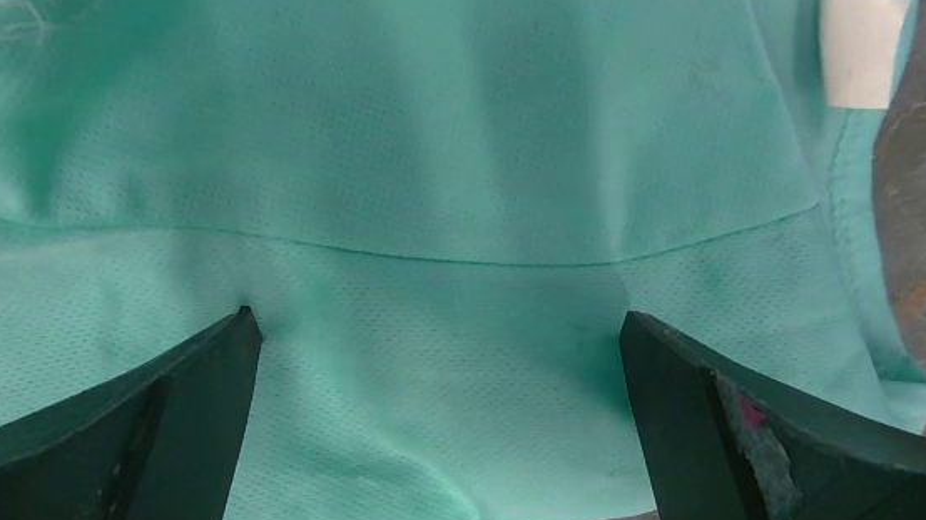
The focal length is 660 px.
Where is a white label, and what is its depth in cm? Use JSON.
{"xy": [861, 44], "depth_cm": 14.9}
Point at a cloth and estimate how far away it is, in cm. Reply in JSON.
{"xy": [450, 169], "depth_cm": 14.8}
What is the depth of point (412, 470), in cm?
15.1
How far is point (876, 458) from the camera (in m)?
0.068
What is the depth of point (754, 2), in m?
0.155
